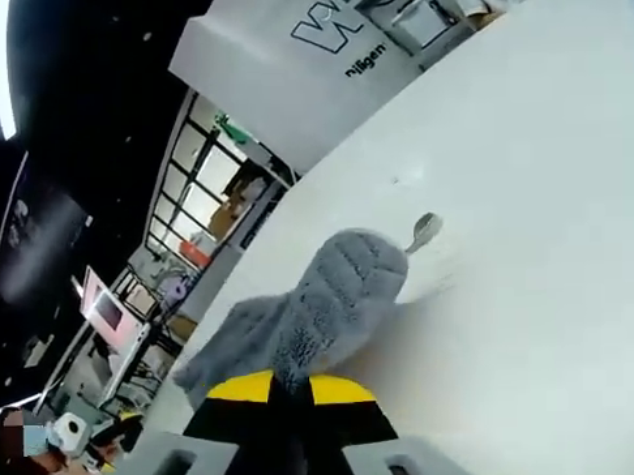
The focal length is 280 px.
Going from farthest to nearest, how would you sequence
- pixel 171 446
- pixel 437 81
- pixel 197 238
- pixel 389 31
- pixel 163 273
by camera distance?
pixel 163 273 → pixel 197 238 → pixel 389 31 → pixel 437 81 → pixel 171 446

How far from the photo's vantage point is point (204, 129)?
3.572 meters

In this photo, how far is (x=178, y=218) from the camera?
506.3 cm

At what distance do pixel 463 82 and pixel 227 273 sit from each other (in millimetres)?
2083

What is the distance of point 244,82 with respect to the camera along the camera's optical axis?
231.1cm

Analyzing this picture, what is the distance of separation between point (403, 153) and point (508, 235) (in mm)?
277

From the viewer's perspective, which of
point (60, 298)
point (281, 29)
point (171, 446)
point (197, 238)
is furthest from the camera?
point (197, 238)

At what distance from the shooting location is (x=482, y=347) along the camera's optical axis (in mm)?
118

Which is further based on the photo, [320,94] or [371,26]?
[320,94]

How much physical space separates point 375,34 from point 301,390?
2.443 meters

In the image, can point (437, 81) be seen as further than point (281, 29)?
No

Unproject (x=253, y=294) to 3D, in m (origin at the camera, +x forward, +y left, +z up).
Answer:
(0.523, 0.124, -0.112)

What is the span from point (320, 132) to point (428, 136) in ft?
7.474

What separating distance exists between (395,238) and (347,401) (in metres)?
0.200

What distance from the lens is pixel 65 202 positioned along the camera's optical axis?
19.68 inches

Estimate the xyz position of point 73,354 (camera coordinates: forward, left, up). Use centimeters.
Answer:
(375.2, 516.4, -254.9)

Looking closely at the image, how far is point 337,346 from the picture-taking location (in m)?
0.113

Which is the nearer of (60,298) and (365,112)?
(60,298)

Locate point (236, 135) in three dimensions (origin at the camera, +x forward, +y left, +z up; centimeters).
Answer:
(236.6, 73.4, 96.4)

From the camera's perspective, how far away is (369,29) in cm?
174.4

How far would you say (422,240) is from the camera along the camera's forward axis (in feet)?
0.746

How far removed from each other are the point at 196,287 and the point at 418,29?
2431mm

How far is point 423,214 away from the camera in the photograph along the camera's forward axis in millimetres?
251
